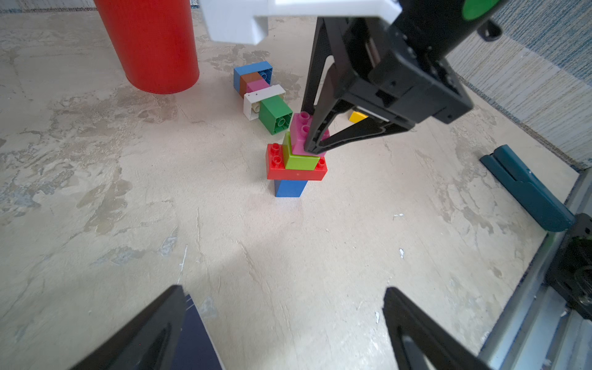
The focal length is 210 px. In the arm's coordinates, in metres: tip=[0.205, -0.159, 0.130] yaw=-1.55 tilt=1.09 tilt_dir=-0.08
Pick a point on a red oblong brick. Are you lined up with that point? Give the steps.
Red oblong brick: pixel (296, 174)
Spot straight below the gripper: (263, 316)
Gap right in the image ≈ 0.020 m
Gap up in the image ≈ 0.114 m
Image right, in the arm's axes = (cos(yaw), sin(yaw)) = (cos(-1.55), sin(-1.55)) = (0.021, -1.000)
Image up, in the arm's axes = (-sin(yaw), cos(yaw)) = (1.000, 0.021)
Move = gap right × image right + gap up × image up = 0.020 × (0.021, -1.000) + 0.114 × (1.000, 0.021) = (0.114, -0.018) m
Goal = tip + move = (0.205, -0.159) + (0.114, -0.018) = (0.319, -0.177) m
Distance to move = √(0.114² + (-0.018)²) = 0.115 m
Lined up (within 0.02 m)? 0.115 ≥ 0.02, so no
